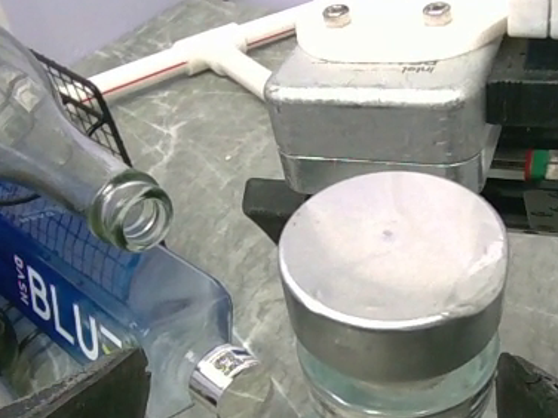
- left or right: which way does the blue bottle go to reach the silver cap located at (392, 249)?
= right
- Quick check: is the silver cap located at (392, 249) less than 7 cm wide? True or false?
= True
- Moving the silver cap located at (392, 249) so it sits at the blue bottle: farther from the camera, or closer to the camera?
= farther
